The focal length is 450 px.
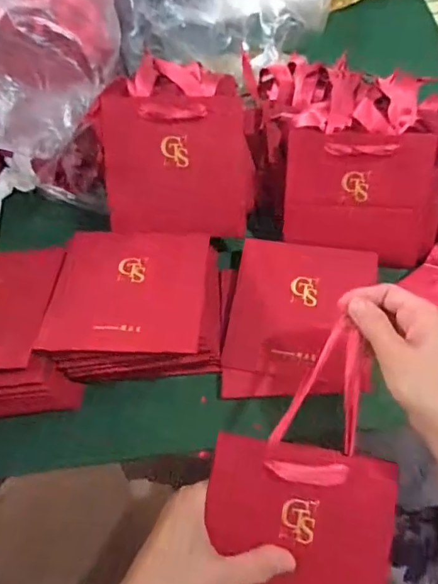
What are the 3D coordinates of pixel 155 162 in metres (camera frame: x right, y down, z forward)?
(-0.064, -0.131, 0.450)

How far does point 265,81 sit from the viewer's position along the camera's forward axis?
591 millimetres

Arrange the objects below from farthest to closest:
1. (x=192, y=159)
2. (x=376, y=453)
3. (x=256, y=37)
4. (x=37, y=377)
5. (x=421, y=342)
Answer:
(x=256, y=37)
(x=376, y=453)
(x=192, y=159)
(x=37, y=377)
(x=421, y=342)

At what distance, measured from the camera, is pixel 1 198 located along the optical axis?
0.551 m

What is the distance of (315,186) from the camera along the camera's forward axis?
45.6 cm

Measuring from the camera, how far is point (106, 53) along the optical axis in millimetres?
460

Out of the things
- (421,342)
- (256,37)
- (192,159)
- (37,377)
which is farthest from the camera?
(256,37)

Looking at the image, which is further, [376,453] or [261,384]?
[376,453]

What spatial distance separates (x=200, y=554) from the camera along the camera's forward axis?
321 mm

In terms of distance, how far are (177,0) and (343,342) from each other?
0.537 m

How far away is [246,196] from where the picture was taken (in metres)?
0.473

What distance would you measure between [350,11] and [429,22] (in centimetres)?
11.7

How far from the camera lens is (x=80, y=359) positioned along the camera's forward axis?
1.364ft

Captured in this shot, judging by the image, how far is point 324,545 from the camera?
1.090ft

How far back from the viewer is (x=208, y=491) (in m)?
0.329

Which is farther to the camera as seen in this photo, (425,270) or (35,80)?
(425,270)

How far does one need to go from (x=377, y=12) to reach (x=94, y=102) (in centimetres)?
47.9

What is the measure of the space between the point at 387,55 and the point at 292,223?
33.6 cm

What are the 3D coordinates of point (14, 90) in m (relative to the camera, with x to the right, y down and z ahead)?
(-0.178, -0.176, 0.393)

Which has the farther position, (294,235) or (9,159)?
(9,159)

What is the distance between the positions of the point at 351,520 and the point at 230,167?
1.095 feet

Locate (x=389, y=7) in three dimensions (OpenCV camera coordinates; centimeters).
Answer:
(26.0, -43.2, 66.4)

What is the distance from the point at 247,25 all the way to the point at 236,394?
0.504m
